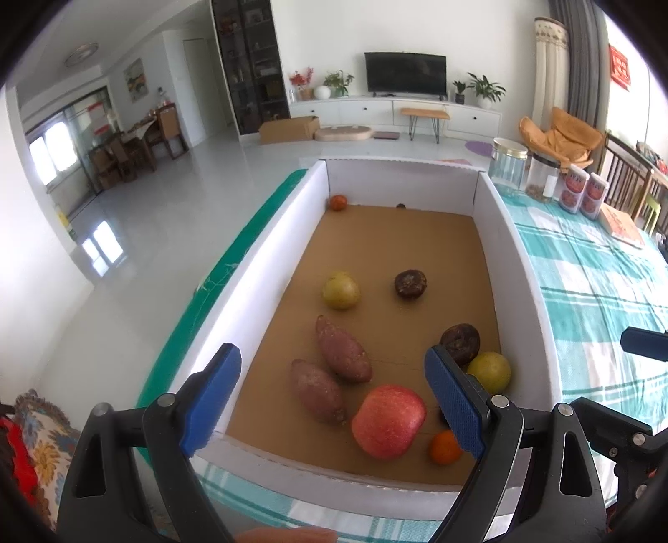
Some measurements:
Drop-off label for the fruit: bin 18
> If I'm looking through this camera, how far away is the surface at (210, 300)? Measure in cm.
37 centimeters
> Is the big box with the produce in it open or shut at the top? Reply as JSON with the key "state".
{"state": "open"}
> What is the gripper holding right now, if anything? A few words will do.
Nothing, its jaws are empty
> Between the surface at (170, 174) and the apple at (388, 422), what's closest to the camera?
the apple at (388, 422)
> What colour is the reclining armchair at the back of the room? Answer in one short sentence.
The armchair is orange-tan.
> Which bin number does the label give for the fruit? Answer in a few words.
Bin 18
